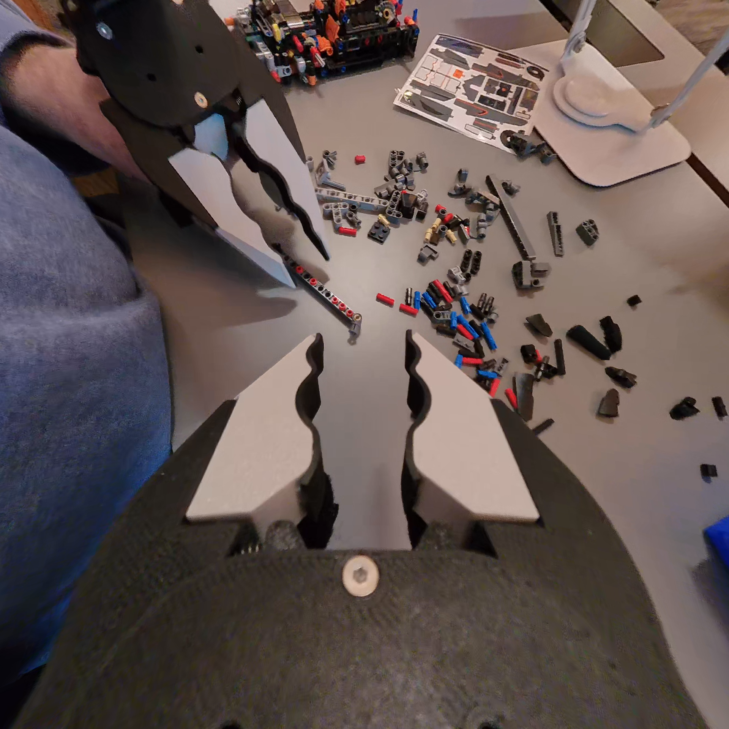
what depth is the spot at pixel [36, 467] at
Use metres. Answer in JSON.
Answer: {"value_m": 0.136}
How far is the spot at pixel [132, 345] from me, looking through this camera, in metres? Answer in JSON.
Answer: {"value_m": 0.189}
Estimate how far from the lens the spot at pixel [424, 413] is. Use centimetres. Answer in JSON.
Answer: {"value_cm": 9.4}
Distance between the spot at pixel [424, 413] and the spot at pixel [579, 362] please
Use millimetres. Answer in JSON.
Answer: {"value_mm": 226}
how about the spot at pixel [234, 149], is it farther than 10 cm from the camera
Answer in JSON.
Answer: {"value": true}
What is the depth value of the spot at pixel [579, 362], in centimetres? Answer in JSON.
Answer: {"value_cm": 25.4}
